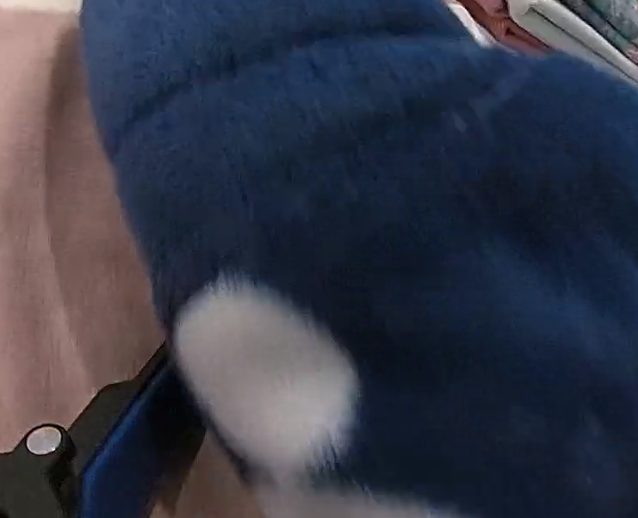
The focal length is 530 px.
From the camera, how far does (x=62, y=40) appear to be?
0.412 ft

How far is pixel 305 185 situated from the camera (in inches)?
3.02

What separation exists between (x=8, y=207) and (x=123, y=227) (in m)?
0.03

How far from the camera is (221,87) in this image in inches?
3.27

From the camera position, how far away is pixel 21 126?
0.364ft

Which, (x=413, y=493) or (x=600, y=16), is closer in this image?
(x=413, y=493)

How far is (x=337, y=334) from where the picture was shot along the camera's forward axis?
7.5 centimetres

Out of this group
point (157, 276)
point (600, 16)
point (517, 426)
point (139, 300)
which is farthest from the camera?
point (600, 16)

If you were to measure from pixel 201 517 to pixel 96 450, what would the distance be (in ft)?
0.10

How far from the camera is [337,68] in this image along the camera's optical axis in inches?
3.09

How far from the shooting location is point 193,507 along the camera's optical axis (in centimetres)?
9.8

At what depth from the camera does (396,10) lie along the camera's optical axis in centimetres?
8.2

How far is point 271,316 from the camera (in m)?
0.08

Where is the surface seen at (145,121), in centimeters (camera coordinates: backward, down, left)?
(-8.9, -2.3, 3.2)

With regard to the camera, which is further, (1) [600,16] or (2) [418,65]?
(1) [600,16]

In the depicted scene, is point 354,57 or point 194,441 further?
point 194,441

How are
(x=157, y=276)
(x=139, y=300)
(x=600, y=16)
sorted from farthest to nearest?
(x=600, y=16) > (x=139, y=300) > (x=157, y=276)

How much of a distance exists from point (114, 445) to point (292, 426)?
3.2cm

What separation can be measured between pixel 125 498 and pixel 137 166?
58 mm

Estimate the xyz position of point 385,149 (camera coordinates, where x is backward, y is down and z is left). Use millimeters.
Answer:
(-76, -16, -10)

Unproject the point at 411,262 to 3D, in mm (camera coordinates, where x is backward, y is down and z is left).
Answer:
(-73, 1, -13)

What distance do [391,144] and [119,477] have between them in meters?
0.07
